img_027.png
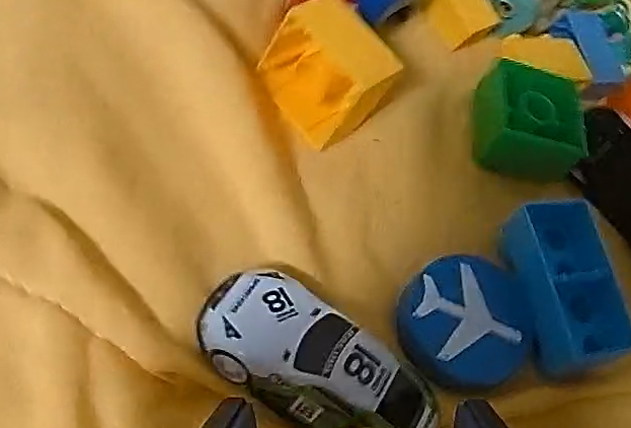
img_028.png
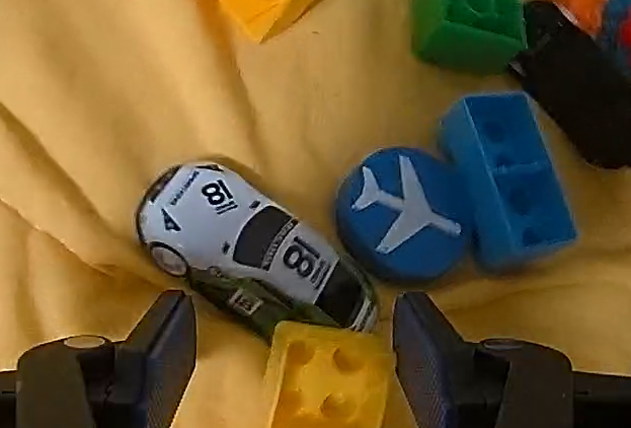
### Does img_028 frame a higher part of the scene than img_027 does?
no

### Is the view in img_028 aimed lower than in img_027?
yes

